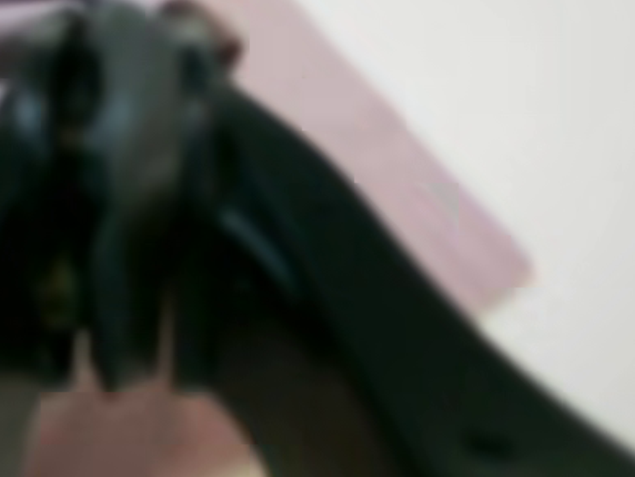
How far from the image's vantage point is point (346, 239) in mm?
83

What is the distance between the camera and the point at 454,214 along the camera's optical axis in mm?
267

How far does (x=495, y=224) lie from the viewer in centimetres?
27.2

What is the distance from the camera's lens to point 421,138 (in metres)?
0.270

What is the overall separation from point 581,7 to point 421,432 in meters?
0.267

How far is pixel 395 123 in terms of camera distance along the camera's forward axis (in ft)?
0.879

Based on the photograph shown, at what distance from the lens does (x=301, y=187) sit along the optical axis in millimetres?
88

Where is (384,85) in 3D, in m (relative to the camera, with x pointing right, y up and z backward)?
(0.019, 0.046, -0.271)

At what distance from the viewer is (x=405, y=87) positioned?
273mm

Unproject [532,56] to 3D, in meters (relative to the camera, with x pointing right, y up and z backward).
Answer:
(0.065, 0.058, -0.292)

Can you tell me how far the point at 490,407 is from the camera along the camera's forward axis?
6.8 centimetres

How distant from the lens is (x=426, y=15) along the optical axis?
28.3cm

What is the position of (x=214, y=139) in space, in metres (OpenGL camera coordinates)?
(-0.011, 0.011, -0.095)
